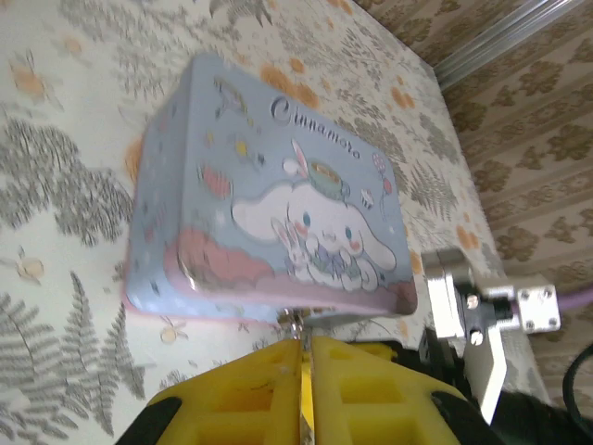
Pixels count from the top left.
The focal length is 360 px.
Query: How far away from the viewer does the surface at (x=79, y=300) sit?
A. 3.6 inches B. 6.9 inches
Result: B. 6.9 inches
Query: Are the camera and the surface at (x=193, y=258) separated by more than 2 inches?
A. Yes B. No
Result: A. Yes
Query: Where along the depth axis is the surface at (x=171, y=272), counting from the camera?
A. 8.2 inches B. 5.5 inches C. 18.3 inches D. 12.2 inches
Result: B. 5.5 inches
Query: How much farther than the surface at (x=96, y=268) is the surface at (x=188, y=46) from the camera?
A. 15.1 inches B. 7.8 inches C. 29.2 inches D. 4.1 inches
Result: D. 4.1 inches
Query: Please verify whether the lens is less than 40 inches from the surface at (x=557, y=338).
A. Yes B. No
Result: A. Yes
